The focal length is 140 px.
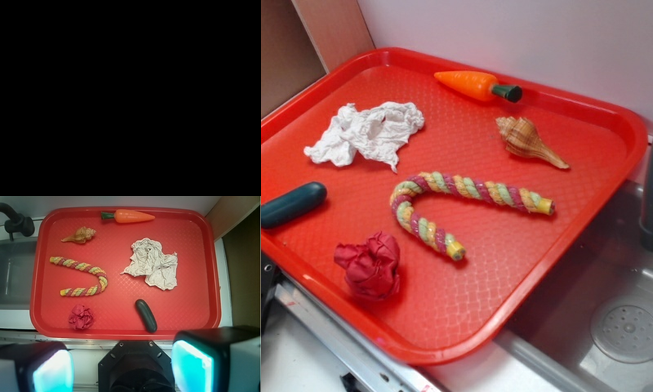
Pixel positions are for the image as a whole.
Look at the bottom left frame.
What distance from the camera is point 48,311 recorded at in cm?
28.7

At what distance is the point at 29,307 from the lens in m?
0.274

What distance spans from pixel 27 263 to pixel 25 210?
135mm

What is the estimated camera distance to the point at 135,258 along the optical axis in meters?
0.296

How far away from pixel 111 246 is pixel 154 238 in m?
0.099

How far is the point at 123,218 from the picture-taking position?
298 mm

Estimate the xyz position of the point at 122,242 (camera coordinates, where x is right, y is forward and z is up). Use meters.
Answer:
(-0.004, 0.304, 0.122)

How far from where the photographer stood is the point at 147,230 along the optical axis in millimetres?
308

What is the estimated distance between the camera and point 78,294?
0.279 meters

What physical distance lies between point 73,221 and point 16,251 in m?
0.156

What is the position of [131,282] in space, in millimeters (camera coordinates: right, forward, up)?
(16, 295, 28)

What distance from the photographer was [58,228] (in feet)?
1.008

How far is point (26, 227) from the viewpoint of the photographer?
11.29 inches

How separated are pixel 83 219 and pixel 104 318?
0.237m
